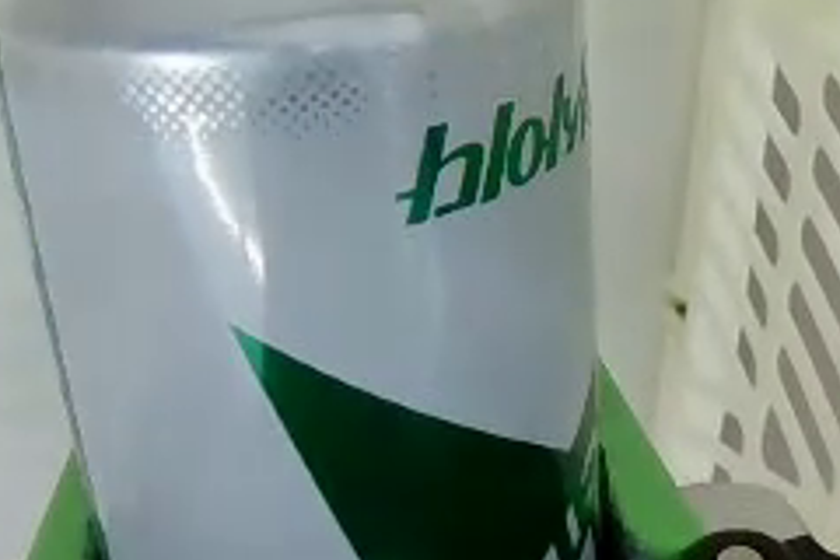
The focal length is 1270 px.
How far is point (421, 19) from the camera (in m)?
0.089
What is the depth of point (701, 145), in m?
0.219
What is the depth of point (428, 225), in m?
0.093
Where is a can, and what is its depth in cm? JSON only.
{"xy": [295, 92], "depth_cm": 8.8}
